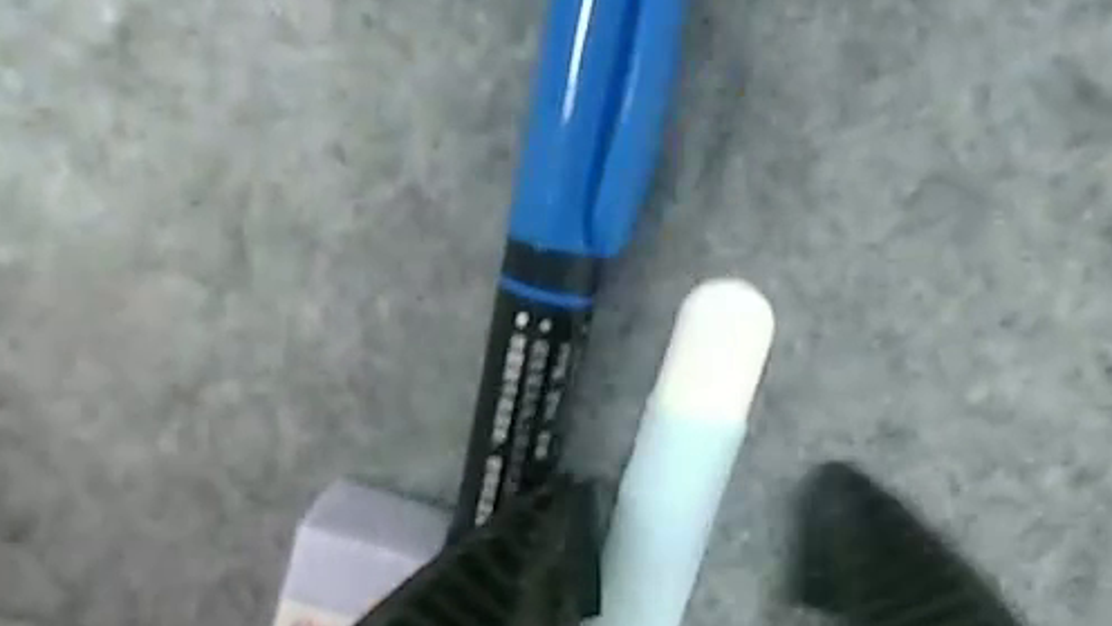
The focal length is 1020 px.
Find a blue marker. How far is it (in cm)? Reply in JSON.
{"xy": [608, 70], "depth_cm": 10.0}
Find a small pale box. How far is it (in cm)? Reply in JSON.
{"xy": [328, 577], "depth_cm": 11.0}
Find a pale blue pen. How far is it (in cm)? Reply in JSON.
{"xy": [671, 519], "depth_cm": 11.9}
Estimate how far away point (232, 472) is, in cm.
11.9
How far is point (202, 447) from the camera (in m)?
0.118
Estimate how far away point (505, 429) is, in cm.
11.3
